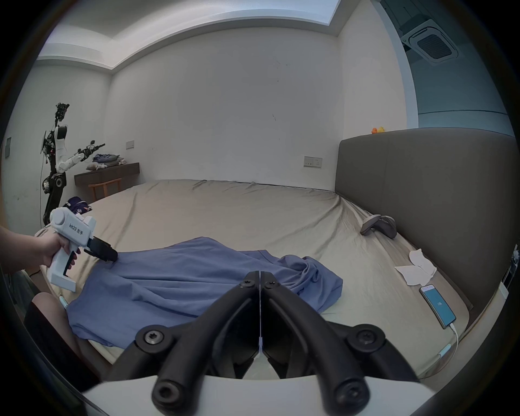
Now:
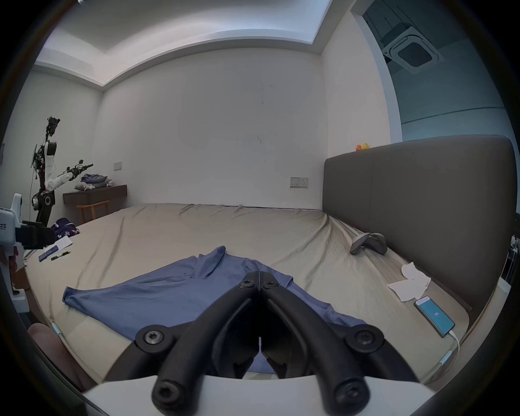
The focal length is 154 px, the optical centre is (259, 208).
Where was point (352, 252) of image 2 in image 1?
[362, 233]
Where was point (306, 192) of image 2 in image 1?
[319, 173]
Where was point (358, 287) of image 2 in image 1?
[367, 265]
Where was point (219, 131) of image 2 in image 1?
[233, 108]
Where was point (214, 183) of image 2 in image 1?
[228, 160]
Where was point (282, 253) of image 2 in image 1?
[293, 228]
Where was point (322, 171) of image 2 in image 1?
[337, 152]
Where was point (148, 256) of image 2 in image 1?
[161, 227]
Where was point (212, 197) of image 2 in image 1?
[225, 173]
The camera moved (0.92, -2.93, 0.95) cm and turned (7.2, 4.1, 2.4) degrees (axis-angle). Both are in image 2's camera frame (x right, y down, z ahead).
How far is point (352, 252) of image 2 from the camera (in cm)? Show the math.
In image 1: (362, 233)
Lens distortion: too large to triangulate
Estimated depth ~ 55.3 cm
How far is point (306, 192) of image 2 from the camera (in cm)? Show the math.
In image 1: (319, 173)
Lens distortion: small
With the camera's turn undone = (319, 173) rotated by (-7.2, -4.1, -2.4) degrees = (304, 191)
Shift in x = 304 - 306 = -2 px, too small to triangulate
Estimated depth ~ 145.3 cm
